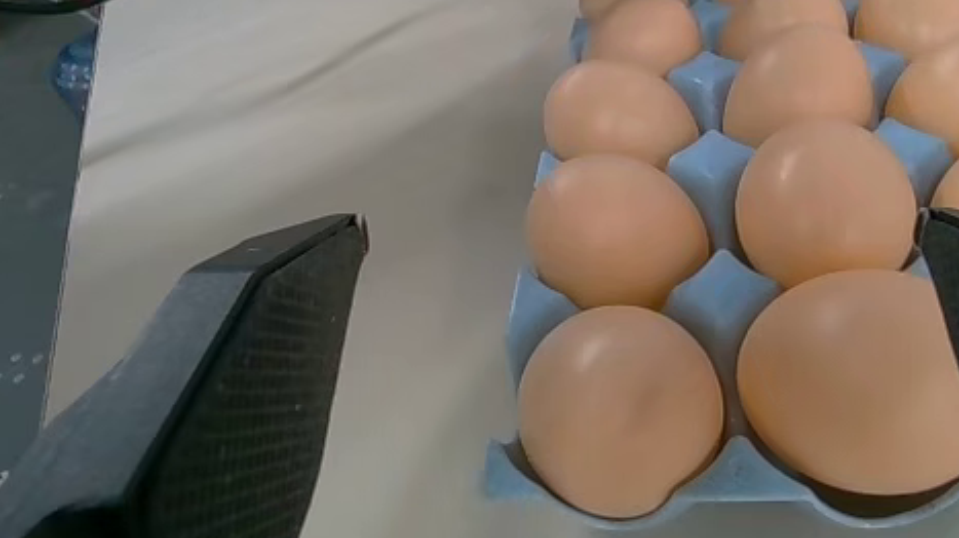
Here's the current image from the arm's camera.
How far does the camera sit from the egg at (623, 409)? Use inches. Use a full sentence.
The range from the camera to the egg at (623, 409) is 5.9 inches.
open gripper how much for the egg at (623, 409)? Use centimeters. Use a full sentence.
Measured across, the egg at (623, 409) comes to 4.0 centimeters.
